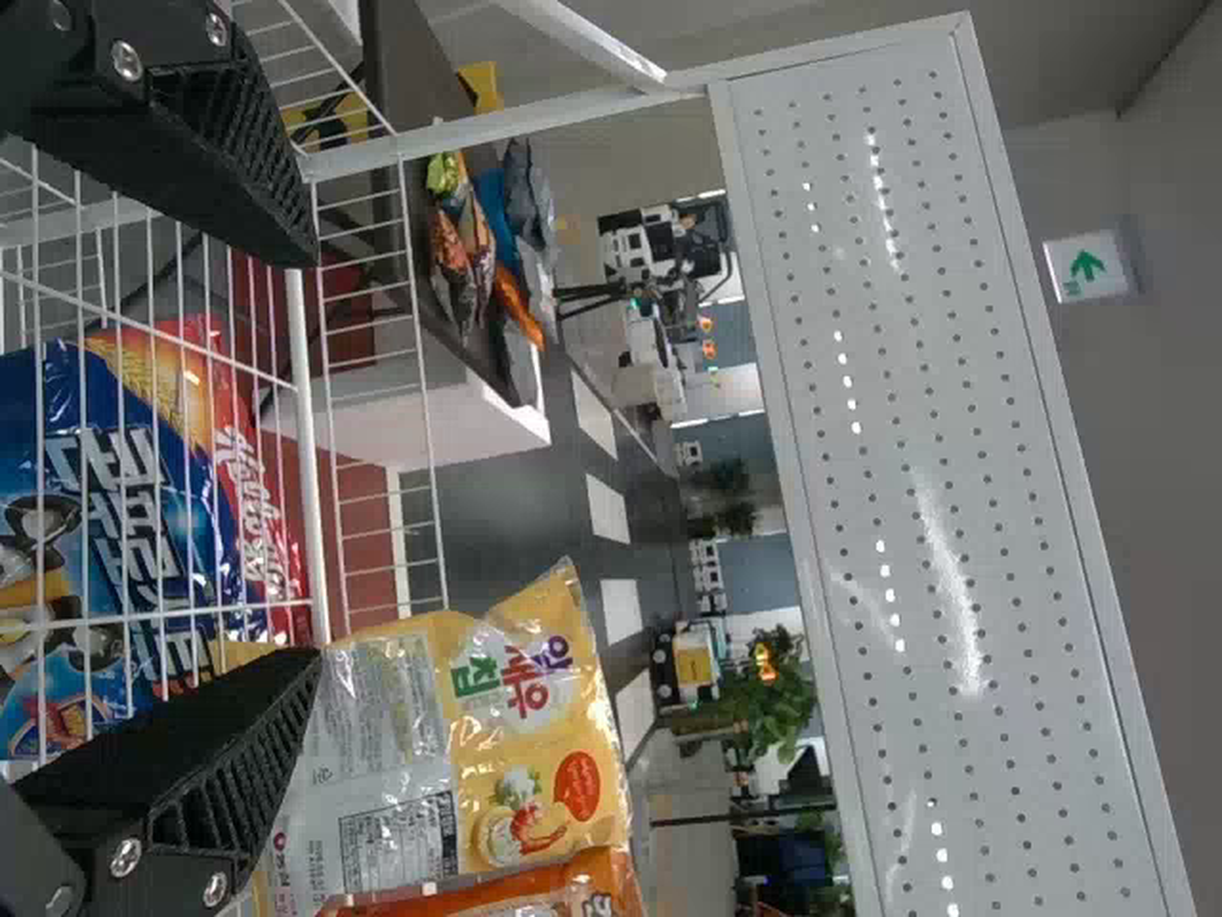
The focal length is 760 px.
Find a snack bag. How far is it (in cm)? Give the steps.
Pixel: (461, 755)
Edge pixels: (401, 622), (458, 873)
Span in the image = √((458 - 401)² + (873 - 622)²) = 257 px
Physical span ≈ 15.0 cm
Distance = focal length × physical span / span in the image = 760 × 15.0 / 257 = 44.4 cm
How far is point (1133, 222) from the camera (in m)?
2.466
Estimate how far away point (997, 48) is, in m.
2.158
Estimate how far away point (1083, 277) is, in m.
2.524
